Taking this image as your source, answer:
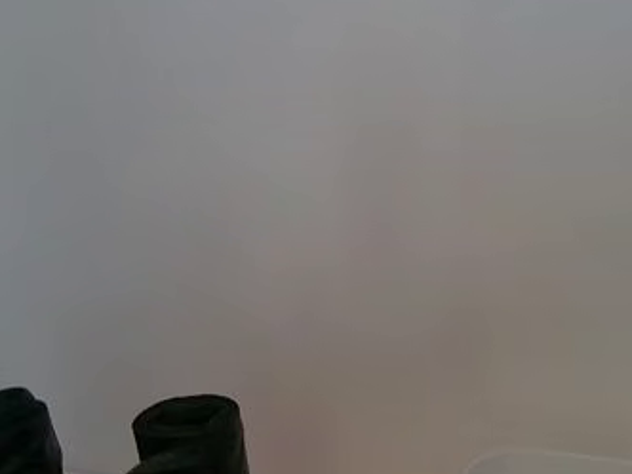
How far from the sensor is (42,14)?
1.567ft

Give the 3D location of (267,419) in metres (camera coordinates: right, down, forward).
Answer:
(-0.033, 0.125, 0.508)

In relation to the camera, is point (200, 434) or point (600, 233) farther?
point (600, 233)

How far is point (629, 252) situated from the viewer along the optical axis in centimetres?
38.7

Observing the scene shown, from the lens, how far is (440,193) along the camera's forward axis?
417mm

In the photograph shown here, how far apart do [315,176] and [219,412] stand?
0.161m

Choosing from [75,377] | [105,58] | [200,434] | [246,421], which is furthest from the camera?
[75,377]

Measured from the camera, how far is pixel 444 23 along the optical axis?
39.1 cm

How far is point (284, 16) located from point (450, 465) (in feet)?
0.948

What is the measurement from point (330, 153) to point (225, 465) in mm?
190

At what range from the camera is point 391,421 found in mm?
473

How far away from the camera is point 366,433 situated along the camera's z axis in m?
0.483

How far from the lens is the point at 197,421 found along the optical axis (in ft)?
1.104

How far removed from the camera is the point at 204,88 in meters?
0.453

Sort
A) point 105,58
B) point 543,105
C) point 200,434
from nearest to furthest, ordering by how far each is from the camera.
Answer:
point 200,434
point 543,105
point 105,58

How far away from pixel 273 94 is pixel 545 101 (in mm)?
152

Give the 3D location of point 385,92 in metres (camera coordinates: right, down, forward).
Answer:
(0.038, -0.078, 0.413)

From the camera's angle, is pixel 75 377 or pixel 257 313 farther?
pixel 75 377

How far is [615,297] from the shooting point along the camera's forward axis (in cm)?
39.7

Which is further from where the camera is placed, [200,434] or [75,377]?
[75,377]

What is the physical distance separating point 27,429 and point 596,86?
1.052ft

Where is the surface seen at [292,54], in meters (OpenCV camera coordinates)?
(-0.012, -0.100, 0.427)

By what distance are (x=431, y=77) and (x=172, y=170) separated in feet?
0.566
